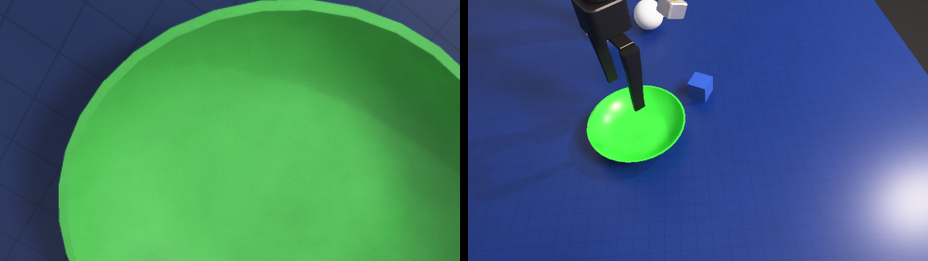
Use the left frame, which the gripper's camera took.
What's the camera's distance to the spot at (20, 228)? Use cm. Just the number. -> 22.2
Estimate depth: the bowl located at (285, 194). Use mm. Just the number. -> 203
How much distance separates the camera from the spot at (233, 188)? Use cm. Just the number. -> 20.4
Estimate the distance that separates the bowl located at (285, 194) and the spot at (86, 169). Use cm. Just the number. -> 8.2
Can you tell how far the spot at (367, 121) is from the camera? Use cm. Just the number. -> 18.8
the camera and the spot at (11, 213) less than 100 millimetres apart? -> nope
